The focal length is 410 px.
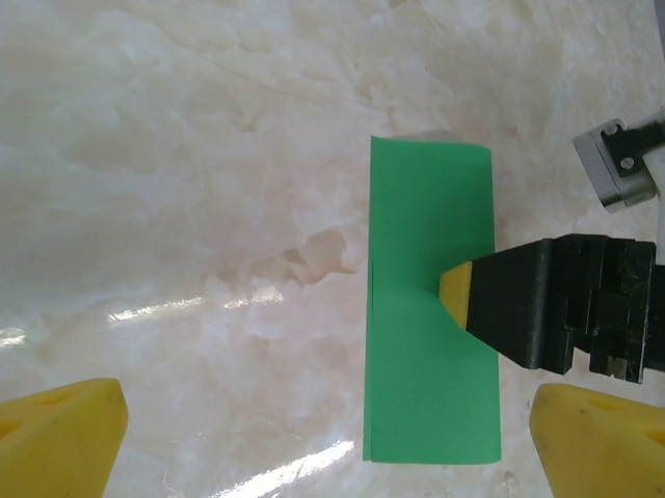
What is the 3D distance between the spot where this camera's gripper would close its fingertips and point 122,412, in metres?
0.048

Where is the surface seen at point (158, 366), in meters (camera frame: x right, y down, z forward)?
(-0.071, 0.049, 0.174)

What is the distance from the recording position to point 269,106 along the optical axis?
216 mm

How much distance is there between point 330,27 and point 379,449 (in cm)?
24.8

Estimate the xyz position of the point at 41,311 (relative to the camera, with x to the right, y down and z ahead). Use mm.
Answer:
(-108, 23, 154)

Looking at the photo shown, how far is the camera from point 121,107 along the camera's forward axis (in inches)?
6.94

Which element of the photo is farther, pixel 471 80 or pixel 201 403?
pixel 471 80

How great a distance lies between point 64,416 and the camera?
0.074m

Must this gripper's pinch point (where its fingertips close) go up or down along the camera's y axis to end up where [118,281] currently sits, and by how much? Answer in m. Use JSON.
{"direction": "up", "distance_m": 0.022}

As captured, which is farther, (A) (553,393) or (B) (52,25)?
(B) (52,25)

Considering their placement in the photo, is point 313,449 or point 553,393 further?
point 313,449

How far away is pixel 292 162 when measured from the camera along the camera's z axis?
0.220 m

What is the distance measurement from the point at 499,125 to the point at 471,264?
0.572 ft

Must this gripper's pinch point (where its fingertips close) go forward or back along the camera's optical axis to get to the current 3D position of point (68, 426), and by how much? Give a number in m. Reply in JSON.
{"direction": "back", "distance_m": 0.019}

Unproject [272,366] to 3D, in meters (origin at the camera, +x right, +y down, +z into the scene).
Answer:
(-0.026, 0.056, 0.201)

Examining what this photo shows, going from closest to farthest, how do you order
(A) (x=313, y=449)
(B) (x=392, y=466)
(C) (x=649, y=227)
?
(A) (x=313, y=449), (B) (x=392, y=466), (C) (x=649, y=227)

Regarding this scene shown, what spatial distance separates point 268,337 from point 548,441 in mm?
137

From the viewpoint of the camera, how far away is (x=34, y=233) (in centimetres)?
15.5

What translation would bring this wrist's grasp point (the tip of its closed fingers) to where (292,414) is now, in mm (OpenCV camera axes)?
(-17, 47, 110)

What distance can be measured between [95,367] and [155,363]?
0.074 feet

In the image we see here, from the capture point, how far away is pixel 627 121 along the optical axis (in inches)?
17.96

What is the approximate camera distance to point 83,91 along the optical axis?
169mm

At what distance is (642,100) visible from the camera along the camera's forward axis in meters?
0.487

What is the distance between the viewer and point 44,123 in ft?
0.527

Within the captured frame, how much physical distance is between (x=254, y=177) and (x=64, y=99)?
0.280 feet

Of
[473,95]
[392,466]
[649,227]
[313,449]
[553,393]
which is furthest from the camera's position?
[649,227]

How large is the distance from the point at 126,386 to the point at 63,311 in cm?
3.9
